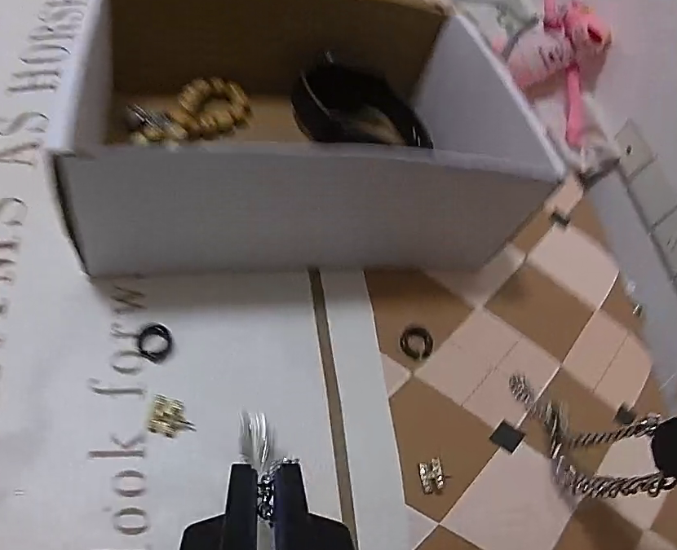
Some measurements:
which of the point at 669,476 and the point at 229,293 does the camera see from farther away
the point at 229,293

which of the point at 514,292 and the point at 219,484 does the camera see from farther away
the point at 514,292

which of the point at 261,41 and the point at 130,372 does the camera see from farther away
the point at 261,41

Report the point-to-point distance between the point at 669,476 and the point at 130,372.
7.6 inches

